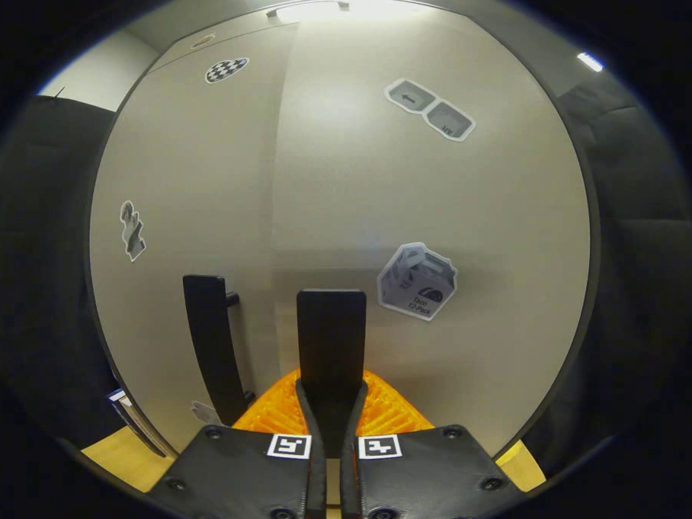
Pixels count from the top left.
The camera is separated from the spot at (242, 276) by 5.4 inches.
The distance between the lens and the spot at (494, 348) is 5.0 inches.
The image puts the spot at (246, 239) at a depth of 5.3 inches.
The segment joining the spot at (395, 382) and the spot at (246, 239) has a length of 5.3 inches.
Taking depth into account, the spot at (494, 348) and the spot at (242, 276) are 6.6 inches apart.
Looking through the camera, the spot at (533, 259) is about 4.8 inches away.
From the viewpoint of this photo, the spot at (464, 312) is 5.0 inches away.
Relative to the camera, the spot at (308, 209) sits at a depth of 5.0 inches.
